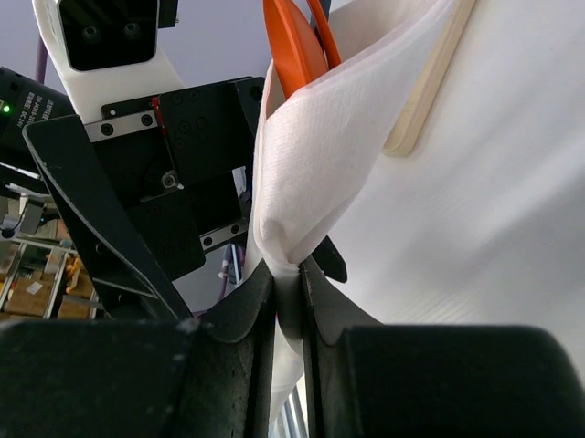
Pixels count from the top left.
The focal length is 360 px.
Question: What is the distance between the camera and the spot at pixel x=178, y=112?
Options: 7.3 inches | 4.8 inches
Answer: 7.3 inches

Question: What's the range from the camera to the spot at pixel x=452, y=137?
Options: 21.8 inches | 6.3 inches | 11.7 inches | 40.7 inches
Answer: 11.7 inches

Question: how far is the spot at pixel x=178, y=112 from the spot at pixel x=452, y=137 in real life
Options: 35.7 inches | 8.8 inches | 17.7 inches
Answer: 8.8 inches

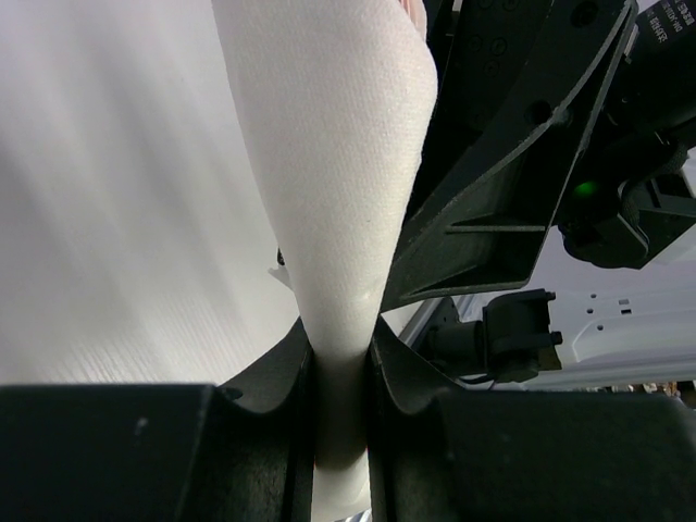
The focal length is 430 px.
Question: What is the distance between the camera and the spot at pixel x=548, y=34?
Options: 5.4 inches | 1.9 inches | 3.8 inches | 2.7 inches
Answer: 5.4 inches

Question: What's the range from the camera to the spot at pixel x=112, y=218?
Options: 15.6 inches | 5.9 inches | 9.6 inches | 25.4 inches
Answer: 9.6 inches

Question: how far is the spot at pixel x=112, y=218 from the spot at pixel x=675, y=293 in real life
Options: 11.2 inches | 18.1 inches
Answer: 18.1 inches

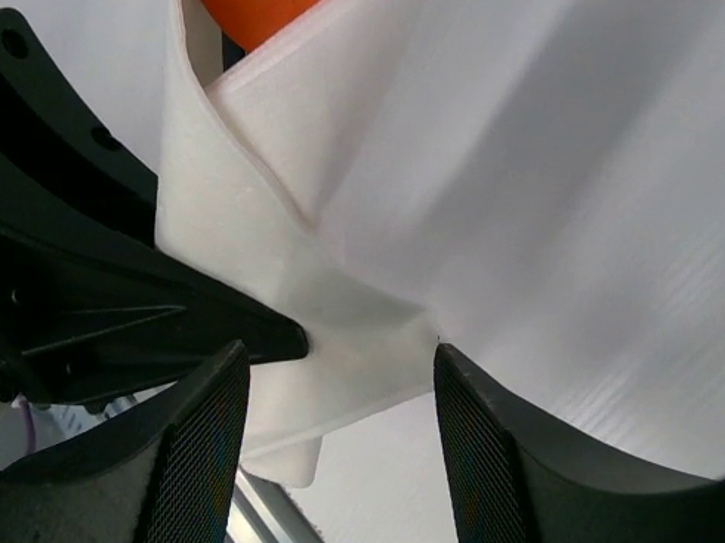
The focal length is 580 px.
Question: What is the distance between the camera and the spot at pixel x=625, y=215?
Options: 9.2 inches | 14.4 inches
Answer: 9.2 inches

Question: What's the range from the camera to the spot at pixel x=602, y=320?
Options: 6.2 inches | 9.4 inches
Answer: 9.4 inches

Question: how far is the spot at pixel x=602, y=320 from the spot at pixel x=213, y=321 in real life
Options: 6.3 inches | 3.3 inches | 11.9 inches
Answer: 6.3 inches

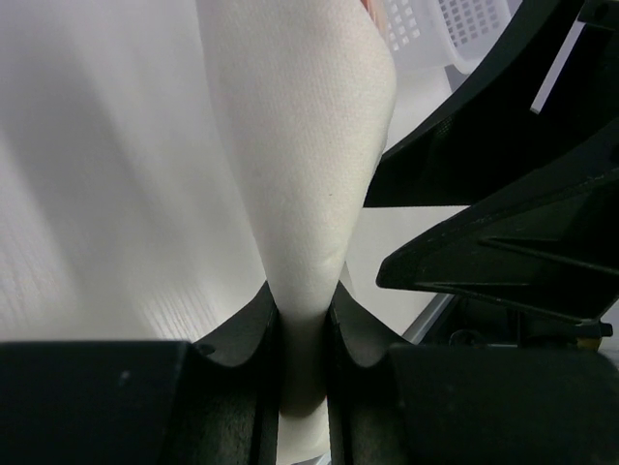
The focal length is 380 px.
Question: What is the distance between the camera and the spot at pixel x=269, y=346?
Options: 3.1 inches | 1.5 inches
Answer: 3.1 inches

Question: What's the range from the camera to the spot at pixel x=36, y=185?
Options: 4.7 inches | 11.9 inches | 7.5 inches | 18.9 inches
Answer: 7.5 inches

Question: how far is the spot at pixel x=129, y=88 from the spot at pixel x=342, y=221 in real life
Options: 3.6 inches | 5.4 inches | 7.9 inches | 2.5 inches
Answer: 7.9 inches

